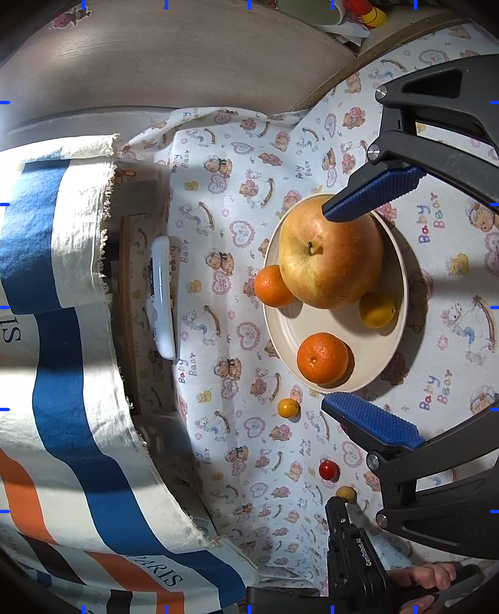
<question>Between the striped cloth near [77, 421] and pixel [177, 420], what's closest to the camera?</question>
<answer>The striped cloth near [77, 421]</answer>
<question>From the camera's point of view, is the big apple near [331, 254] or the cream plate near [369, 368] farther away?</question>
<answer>The cream plate</answer>
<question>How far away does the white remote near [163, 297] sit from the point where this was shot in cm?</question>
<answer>Approximately 24.0 centimeters</answer>
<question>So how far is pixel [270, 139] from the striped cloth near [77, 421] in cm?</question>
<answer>Approximately 43.3 centimeters</answer>
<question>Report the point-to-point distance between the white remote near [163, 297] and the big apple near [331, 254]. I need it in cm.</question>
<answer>Approximately 18.0 centimeters</answer>
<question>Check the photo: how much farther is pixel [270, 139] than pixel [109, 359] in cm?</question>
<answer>Approximately 6.2 centimeters</answer>
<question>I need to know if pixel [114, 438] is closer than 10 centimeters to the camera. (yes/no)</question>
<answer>No</answer>
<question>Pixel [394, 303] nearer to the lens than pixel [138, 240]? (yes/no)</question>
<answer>Yes</answer>
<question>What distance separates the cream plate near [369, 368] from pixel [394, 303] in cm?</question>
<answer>Approximately 6.1 centimeters</answer>
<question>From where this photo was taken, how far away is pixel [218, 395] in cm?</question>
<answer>Approximately 27.4 centimeters</answer>
